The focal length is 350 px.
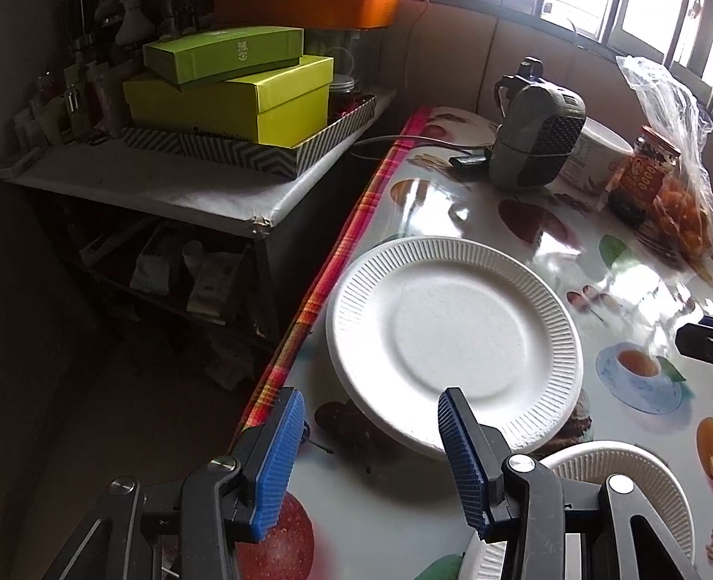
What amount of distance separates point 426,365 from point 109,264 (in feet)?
2.28

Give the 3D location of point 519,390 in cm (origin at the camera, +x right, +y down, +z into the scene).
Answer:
(10.2, 6.2, 19.7)

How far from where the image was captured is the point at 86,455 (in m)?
0.65

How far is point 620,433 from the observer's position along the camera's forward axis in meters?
0.18

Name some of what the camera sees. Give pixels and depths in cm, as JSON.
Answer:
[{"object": "cluttered side shelf", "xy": [171, 182], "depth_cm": 35.0}, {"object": "table", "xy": [416, 199], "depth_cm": 32.9}]

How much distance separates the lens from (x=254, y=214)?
1.019ft

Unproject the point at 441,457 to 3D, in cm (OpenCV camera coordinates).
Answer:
(4.3, 8.4, 16.0)

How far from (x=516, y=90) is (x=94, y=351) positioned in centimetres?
118.9

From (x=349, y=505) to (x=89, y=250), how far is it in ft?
2.40

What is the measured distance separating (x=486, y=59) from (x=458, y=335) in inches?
22.54

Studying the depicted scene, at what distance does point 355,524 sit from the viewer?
14.9 centimetres

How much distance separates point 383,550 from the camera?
141mm

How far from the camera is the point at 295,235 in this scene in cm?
41.6

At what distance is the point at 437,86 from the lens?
1.909 feet

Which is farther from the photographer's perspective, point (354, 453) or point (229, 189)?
point (229, 189)

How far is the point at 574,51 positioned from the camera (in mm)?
434

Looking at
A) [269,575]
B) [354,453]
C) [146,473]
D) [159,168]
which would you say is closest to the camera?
[269,575]

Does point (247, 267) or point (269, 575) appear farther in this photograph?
point (247, 267)
